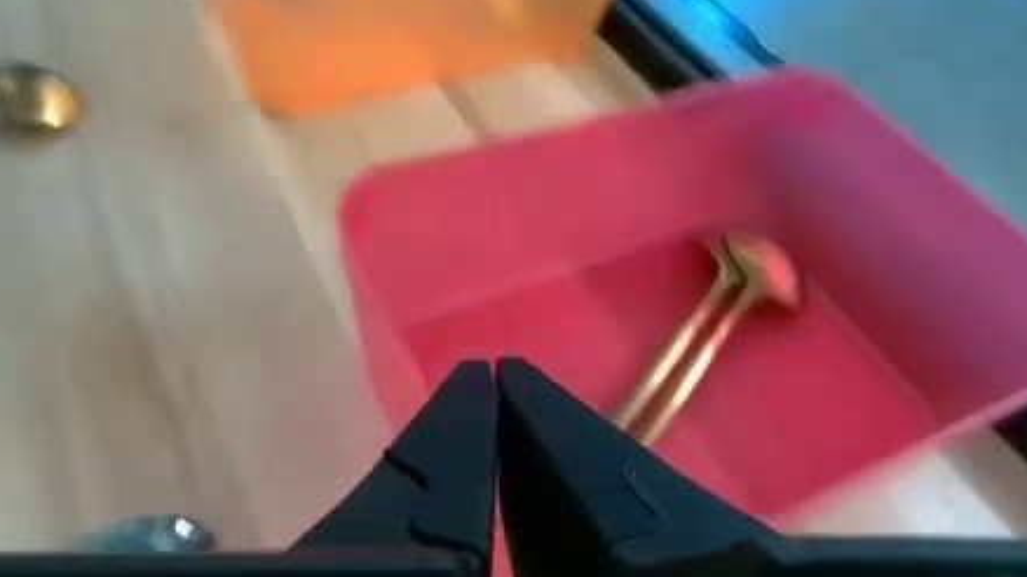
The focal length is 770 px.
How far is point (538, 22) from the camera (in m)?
0.346
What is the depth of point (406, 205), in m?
0.229
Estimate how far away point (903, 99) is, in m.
1.858
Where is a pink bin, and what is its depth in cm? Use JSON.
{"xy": [786, 341], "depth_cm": 27.0}
